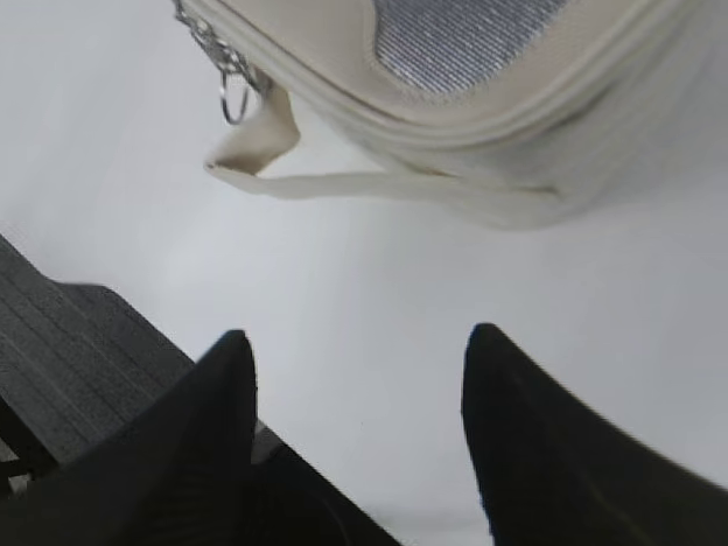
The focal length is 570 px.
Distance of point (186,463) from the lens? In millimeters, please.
79mm
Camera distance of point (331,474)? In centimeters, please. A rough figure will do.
27cm
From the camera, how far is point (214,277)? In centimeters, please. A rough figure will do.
31cm
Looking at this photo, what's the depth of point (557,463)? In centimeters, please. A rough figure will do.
7cm
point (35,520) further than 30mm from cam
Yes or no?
Yes
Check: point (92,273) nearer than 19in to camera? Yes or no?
Yes
